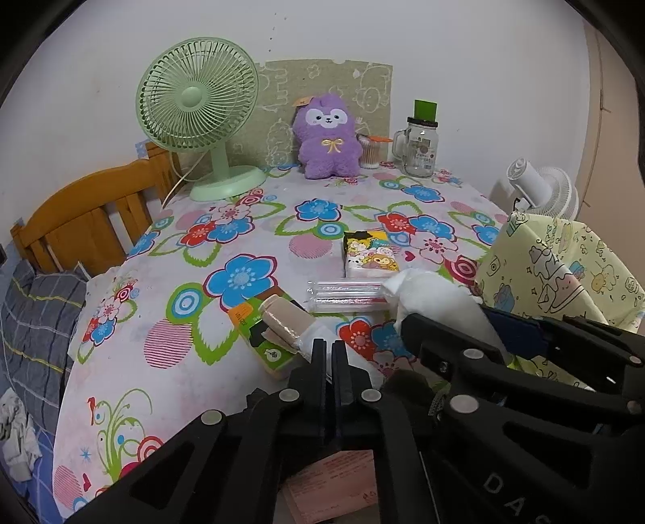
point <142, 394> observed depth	153 mm
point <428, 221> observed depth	352 mm
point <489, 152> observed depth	610 mm
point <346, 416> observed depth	71 mm
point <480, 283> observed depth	221 mm
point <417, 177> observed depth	511 mm
